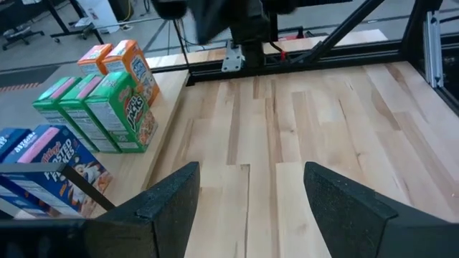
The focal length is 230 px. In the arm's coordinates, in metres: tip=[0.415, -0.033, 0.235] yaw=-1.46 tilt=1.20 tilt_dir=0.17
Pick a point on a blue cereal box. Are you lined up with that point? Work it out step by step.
Blue cereal box: pixel (53, 145)
Going straight down, the gripper lands: below the picture
Offset right in the picture ≈ -0.244 m
Offset up in the picture ≈ 0.131 m
Picture right, in the arm's axes = (cos(yaw), sin(yaw)) = (cos(-1.46), sin(-1.46)) = (0.111, -0.994)
Picture up, in the arm's axes = (-sin(yaw), cos(yaw)) = (0.994, 0.111)
Move = offset right × picture right + offset up × picture up = -0.244 × (0.111, -0.994) + 0.131 × (0.994, 0.111) = (0.103, 0.257) m
Target = tip + move = (0.415, -0.033) + (0.103, 0.257) = (0.518, 0.224) m
Length of the move = √(0.103² + 0.257²) = 0.277 m
Lined up (within 0.02 m)? 0.277 ≥ 0.02, so no
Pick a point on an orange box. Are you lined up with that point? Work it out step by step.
Orange box: pixel (125, 59)
Going straight down, the gripper lands: below the picture
Offset right in the picture ≈ -0.220 m
Offset up in the picture ≈ 0.339 m
Picture right, in the arm's axes = (cos(yaw), sin(yaw)) = (cos(-1.46), sin(-1.46)) = (0.111, -0.994)
Picture up, in the arm's axes = (-sin(yaw), cos(yaw)) = (0.994, 0.111)
Move = offset right × picture right + offset up × picture up = -0.220 × (0.111, -0.994) + 0.339 × (0.994, 0.111) = (0.313, 0.256) m
Target = tip + move = (0.415, -0.033) + (0.313, 0.256) = (0.728, 0.223) m
Length of the move = √(0.313² + 0.256²) = 0.404 m
Lined up (within 0.02 m)? 0.404 ≥ 0.02, so no
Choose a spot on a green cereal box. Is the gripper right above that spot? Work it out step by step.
Green cereal box: pixel (117, 104)
Going straight down, the gripper lands: below the picture
Offset right in the picture ≈ -0.194 m
Offset up in the picture ≈ 0.215 m
Picture right, in the arm's axes = (cos(yaw), sin(yaw)) = (cos(-1.46), sin(-1.46)) = (0.111, -0.994)
Picture up, in the arm's axes = (-sin(yaw), cos(yaw)) = (0.994, 0.111)
Move = offset right × picture right + offset up × picture up = -0.194 × (0.111, -0.994) + 0.215 × (0.994, 0.111) = (0.192, 0.217) m
Target = tip + move = (0.415, -0.033) + (0.192, 0.217) = (0.607, 0.184) m
Length of the move = √(0.192² + 0.217²) = 0.290 m
Lined up (within 0.02 m)? 0.290 ≥ 0.02, so no
